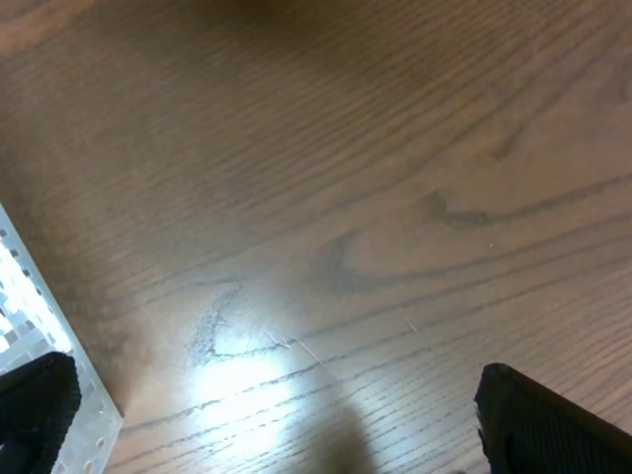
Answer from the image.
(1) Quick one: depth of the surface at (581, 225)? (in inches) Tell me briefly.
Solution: I'd estimate 11.1 inches.
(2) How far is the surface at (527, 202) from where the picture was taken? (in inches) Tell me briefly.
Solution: Around 10.9 inches.
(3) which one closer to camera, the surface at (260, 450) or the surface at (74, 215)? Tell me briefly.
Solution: The closer one is the surface at (74, 215).
